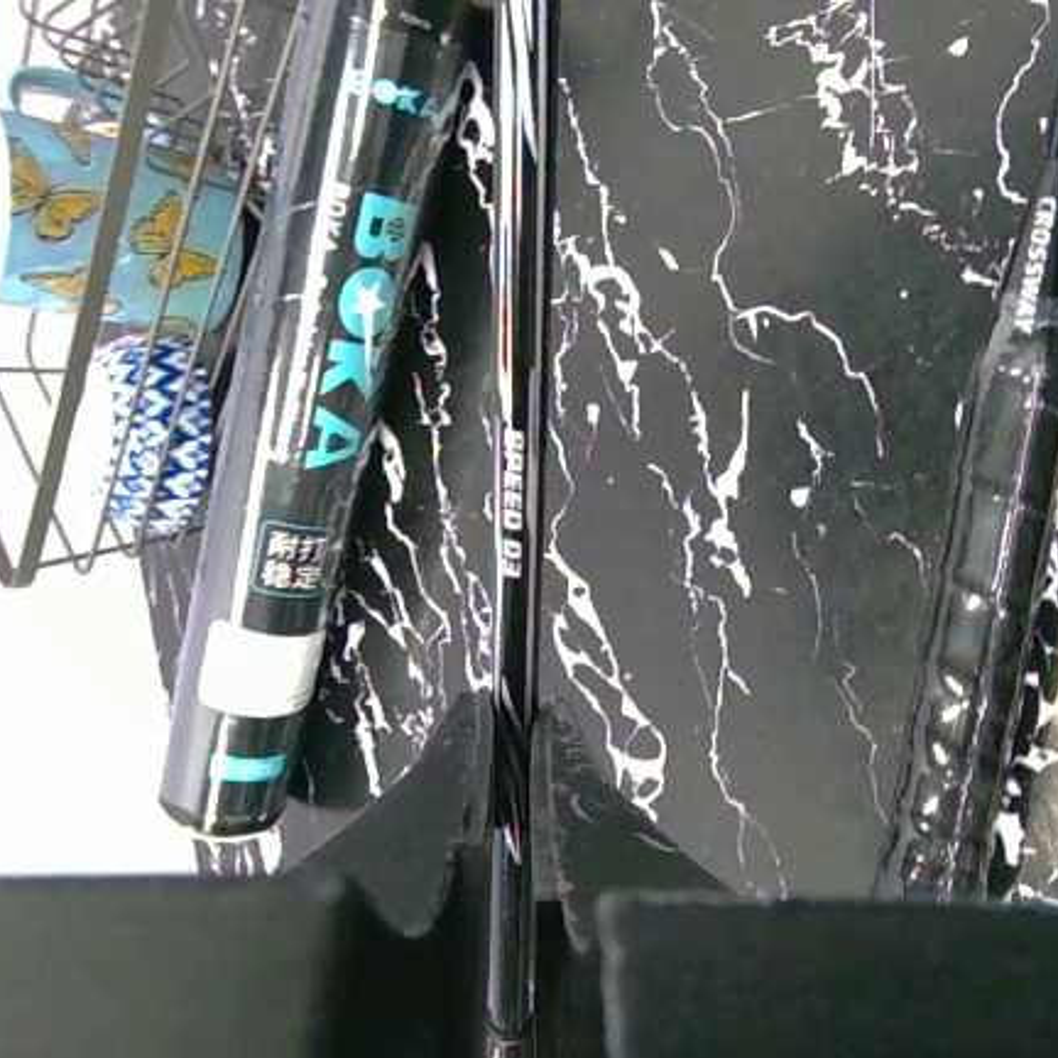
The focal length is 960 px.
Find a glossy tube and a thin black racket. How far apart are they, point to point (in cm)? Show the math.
Glossy tube: pixel (371, 79), depth: about 35.1 cm
Thin black racket: pixel (1020, 410), depth: about 22.5 cm
Difference across the image: about 22.9 cm
Depth difference = 35.1 - 22.5 = 12.6 cm
Distance = sqrt(difference across the image^2 + depth difference^2) = sqrt(22.9^2 + 12.6^2) = 26.1 cm
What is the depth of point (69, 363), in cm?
41.2
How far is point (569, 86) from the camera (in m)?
0.350
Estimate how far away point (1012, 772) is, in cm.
25.2
